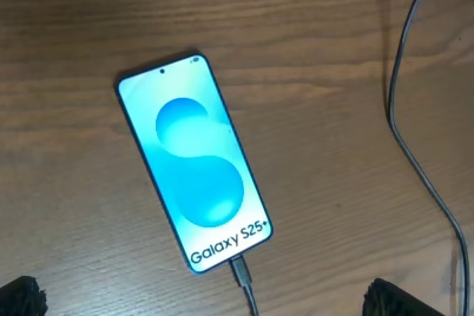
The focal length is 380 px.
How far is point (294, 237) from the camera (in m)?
0.33
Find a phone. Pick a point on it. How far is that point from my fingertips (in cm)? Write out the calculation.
Where the fingertips would meet: pixel (203, 299), depth ~ 9.5 cm
Phone: pixel (169, 91), depth ~ 28.7 cm
Forward = object depth - fingertip depth = 28.7 - 9.5 = 19.2 cm
Right of the fingertips ~ -2.7 cm
Down from the fingertips ~ -8.8 cm
Straight-line distance = sqrt(forward**2 + right**2 + down**2) = sqrt(19.2**2 + (-2.7)**2 + (-8.8)**2) = 21.3 cm
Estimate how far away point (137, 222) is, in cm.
28.4
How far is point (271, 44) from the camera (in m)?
0.33
